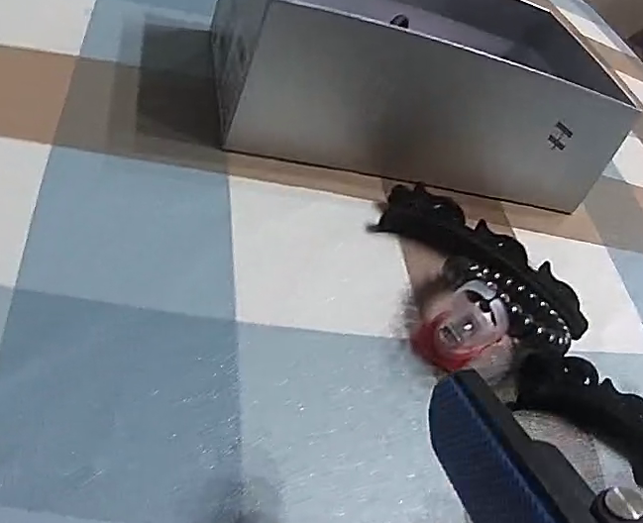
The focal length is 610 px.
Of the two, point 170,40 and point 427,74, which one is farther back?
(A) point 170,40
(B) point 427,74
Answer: (A) point 170,40
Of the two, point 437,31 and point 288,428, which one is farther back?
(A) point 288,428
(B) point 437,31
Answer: (B) point 437,31
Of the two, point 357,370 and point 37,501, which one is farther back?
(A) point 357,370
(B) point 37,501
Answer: (A) point 357,370
